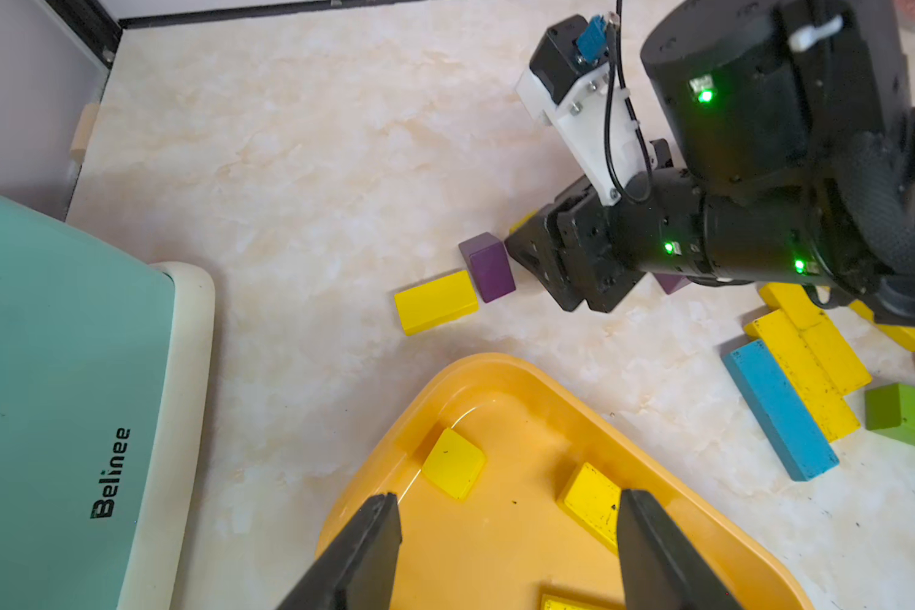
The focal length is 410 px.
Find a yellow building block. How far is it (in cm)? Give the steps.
Position in the image: (452, 467)
Opposite edges: (431, 450), (476, 478)
Apparent size = sqrt((476 - 431)^2 + (478 - 450)^2) = 53 px
Real size: about 3.2 cm
Depth = focal length * real size / apparent size = 410 * 3.2 / 53 = 24.8 cm
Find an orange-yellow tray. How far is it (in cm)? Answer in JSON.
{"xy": [497, 549], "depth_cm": 26.3}
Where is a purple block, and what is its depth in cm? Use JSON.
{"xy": [484, 252], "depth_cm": 32.2}
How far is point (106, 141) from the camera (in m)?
0.39
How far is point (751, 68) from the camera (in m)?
0.14
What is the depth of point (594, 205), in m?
0.23
